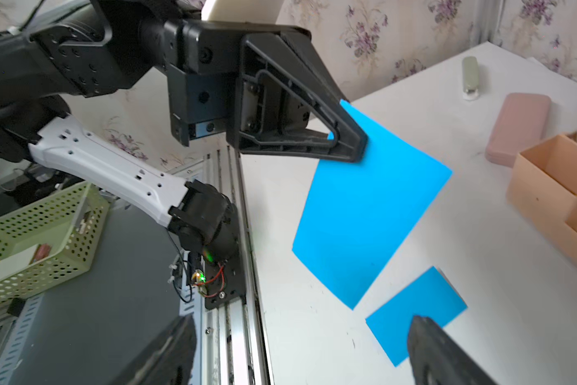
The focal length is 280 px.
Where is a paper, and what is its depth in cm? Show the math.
Position in the image: (369, 199)
Edges: (312, 181), (403, 240)
Span in pixels = √((403 − 312)² + (240 − 181)²) = 108 px
Real span ≈ 5.7 cm
Depth = focal length × real span / span in pixels = 280 × 5.7 / 108 = 14.8 cm
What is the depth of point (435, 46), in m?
0.757
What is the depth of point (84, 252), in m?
0.598
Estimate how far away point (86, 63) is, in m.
0.220
